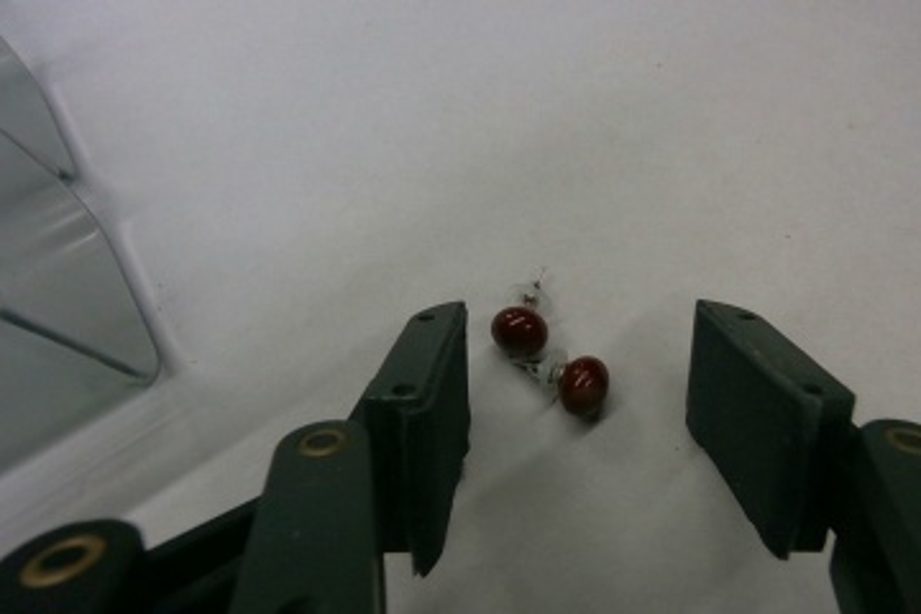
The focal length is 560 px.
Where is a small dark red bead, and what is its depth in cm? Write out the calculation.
Location: (520, 333)
Edges: (492, 331), (546, 331)
Apparent size = 546 − 492 = 54 px
True size ≈ 1.1 cm
Distance = focal length × true size / apparent size = 560 × 1.1 / 54 = 11.4 cm
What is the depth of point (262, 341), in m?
0.122
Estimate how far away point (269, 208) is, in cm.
13.6
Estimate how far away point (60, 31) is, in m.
0.164
